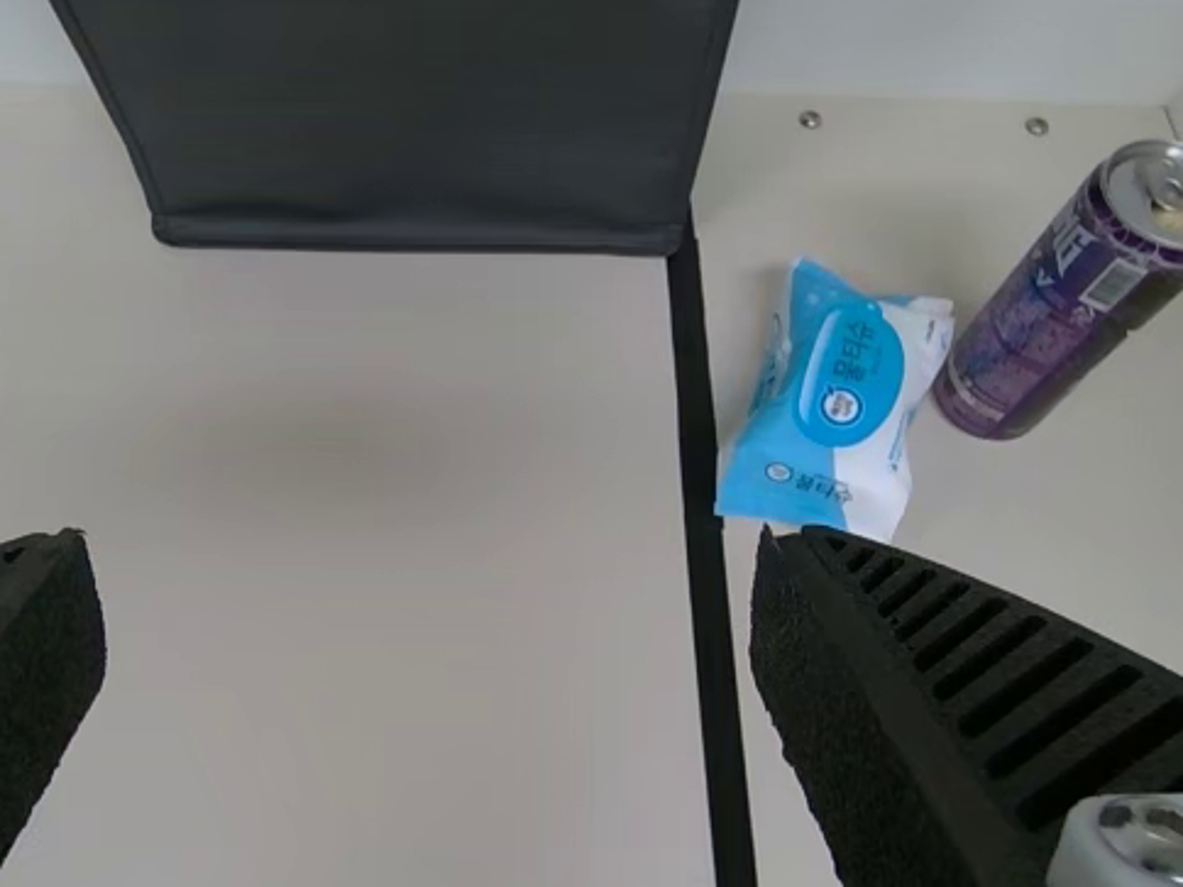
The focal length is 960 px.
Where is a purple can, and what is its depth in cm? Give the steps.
Position in the image: (1084, 296)
Edge pixels: (1035, 242), (1126, 333)
Apparent size = sqrt((1126 - 1035)**2 + (333 - 242)**2) = 129 px
True size ~ 5.3 cm
Distance = focal length * true size / apparent size = 960 * 5.3 / 129 = 39.4 cm
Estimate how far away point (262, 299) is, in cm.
52.3
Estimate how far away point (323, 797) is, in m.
0.41
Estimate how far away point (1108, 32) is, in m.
0.55
